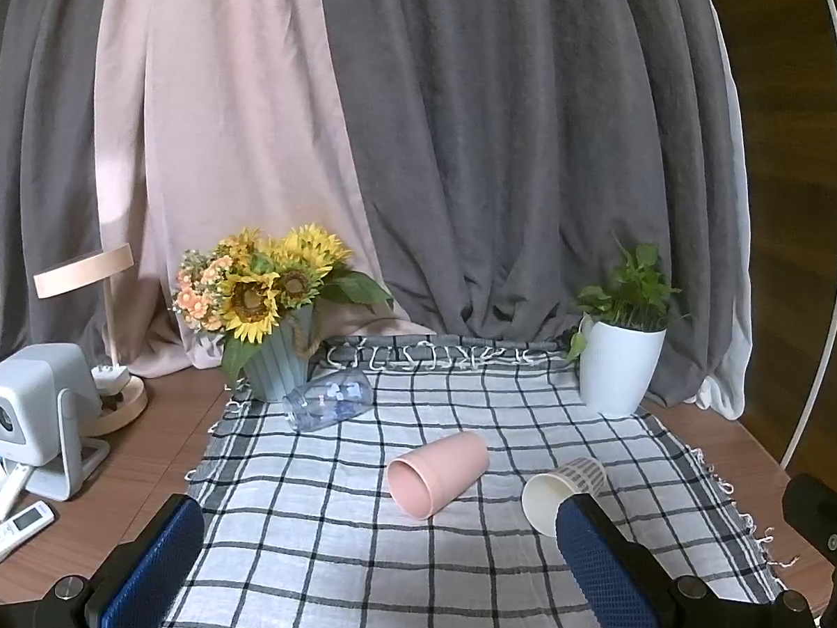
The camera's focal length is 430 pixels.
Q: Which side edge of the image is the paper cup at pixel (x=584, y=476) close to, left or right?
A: Right.
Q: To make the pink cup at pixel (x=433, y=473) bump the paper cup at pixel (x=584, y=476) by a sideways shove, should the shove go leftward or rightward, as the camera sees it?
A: Rightward.
